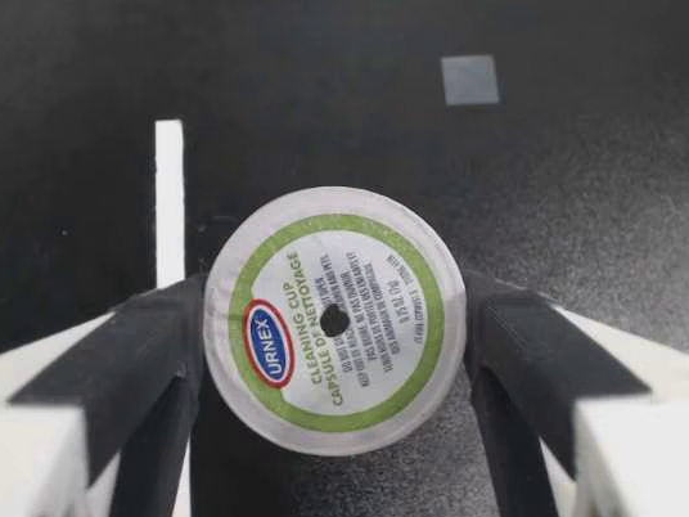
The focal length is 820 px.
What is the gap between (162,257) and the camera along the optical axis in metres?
0.274

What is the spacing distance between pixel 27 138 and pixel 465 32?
161 millimetres

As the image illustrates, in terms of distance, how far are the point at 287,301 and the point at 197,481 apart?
15.1 centimetres

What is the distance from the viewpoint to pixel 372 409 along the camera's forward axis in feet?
0.393

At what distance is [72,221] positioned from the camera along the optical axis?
277mm

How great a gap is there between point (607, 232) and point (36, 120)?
20.2 cm

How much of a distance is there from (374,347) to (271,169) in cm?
17.3

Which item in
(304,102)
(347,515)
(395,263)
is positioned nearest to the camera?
(395,263)

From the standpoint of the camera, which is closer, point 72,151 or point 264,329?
point 264,329

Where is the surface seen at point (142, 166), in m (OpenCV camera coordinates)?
(-0.070, -0.032, 0.283)

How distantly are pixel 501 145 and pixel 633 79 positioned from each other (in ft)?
0.188

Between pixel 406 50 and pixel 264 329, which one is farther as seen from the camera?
pixel 406 50

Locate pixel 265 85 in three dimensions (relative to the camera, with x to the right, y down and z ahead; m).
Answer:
(-0.028, -0.062, 0.293)

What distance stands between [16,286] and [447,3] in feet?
0.602

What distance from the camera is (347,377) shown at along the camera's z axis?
0.120 meters

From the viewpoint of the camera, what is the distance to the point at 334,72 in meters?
0.296

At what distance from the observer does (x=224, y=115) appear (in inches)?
11.40

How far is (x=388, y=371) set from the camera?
120 mm

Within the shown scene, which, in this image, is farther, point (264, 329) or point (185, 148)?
point (185, 148)

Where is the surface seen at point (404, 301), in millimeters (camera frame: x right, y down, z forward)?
(9, 6, 121)

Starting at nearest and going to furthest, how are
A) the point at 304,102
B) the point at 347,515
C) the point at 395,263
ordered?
the point at 395,263, the point at 347,515, the point at 304,102

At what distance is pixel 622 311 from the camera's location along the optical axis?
0.903ft

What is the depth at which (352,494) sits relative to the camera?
256 millimetres
